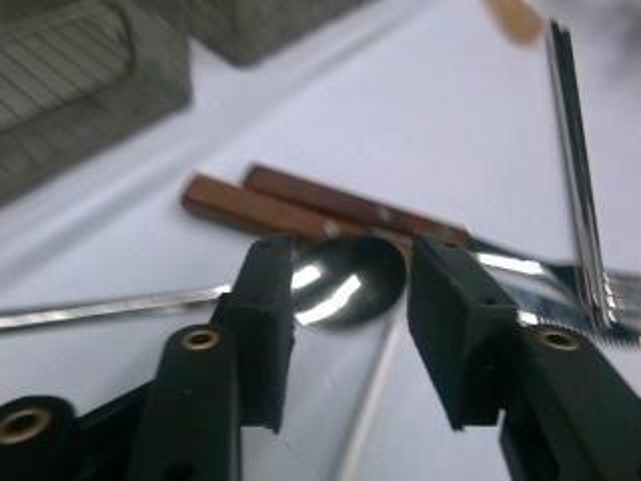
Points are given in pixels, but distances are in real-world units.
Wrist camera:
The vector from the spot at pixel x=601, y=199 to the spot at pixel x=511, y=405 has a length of 196 mm.
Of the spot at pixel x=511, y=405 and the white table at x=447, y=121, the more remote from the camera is the white table at x=447, y=121.
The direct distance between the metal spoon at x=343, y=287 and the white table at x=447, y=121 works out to 133 mm.
